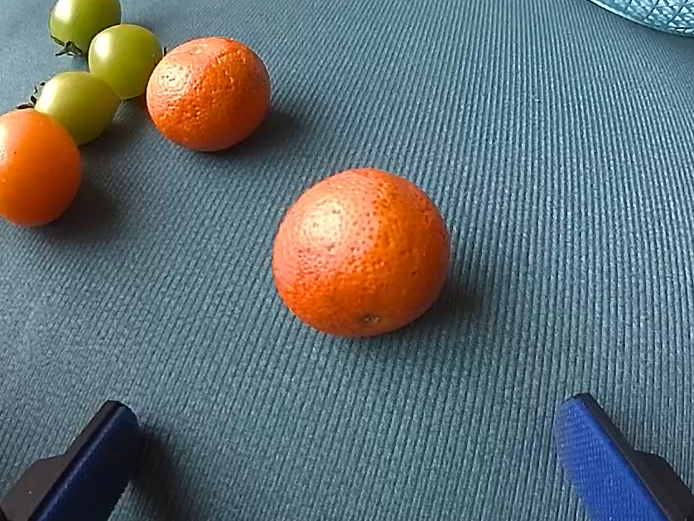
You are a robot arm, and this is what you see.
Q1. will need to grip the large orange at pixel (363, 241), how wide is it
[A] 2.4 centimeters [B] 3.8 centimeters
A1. [B] 3.8 centimeters

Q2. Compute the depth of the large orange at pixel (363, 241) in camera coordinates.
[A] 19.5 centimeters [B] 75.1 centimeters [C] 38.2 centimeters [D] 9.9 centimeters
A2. [D] 9.9 centimeters

